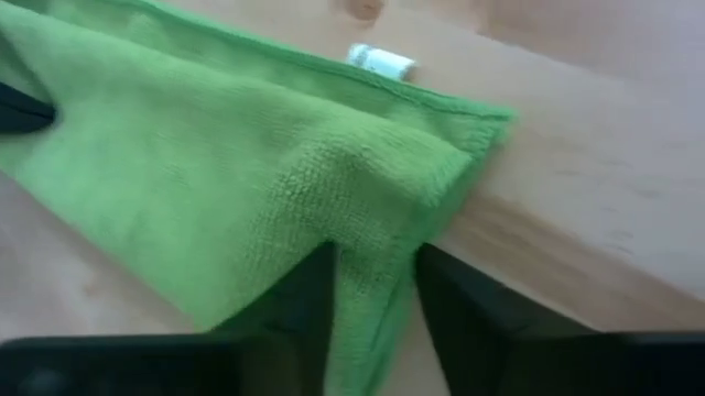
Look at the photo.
<question>How far do I need to slide sideways to line up with the white care tag in millimetres? Digits only. Count right as positive.</question>
<answer>-4</answer>
<question>How far apart sideways are the gripper tips and the green towel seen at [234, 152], and in what direction in millimetres? Digits only. Use signs: + is right.</question>
<answer>-53</answer>
<question>How far forward until the jaws are level with the green towel in millimetres? Digits only.</question>
<answer>31</answer>
<question>What's the remaining forward stroke to the white care tag in millimetres? Digits only.</question>
<answer>35</answer>
